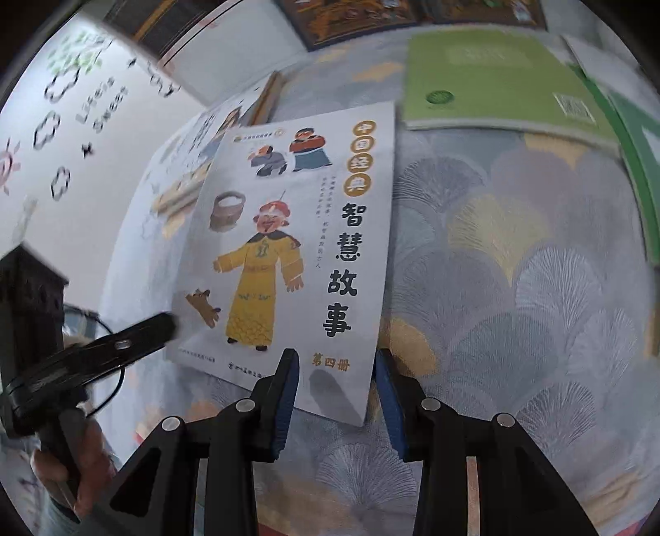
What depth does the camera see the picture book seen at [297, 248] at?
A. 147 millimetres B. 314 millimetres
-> A
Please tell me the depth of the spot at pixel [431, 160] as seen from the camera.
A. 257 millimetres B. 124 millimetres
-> B
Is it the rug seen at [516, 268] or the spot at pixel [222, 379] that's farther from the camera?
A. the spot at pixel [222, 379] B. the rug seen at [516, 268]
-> A
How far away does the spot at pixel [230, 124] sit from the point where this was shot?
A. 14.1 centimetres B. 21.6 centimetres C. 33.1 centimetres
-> B
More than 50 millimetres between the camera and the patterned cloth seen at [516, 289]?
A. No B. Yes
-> B
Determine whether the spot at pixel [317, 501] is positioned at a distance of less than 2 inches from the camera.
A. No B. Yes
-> A
